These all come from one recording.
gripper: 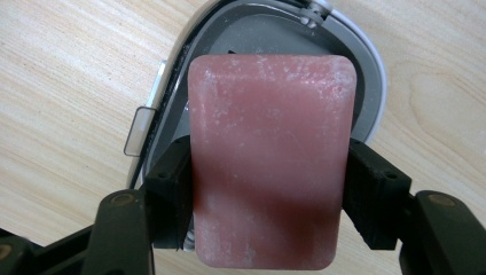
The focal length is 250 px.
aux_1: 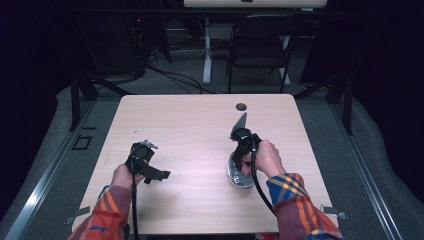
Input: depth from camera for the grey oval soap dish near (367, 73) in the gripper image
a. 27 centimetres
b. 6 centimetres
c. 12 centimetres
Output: c. 12 centimetres
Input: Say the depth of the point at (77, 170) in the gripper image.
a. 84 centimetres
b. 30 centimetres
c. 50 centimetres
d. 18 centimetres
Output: d. 18 centimetres
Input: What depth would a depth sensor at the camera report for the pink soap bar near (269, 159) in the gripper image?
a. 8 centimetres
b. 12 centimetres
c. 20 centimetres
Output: a. 8 centimetres
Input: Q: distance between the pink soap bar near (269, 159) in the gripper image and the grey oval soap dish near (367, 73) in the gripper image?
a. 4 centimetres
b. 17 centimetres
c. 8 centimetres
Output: c. 8 centimetres
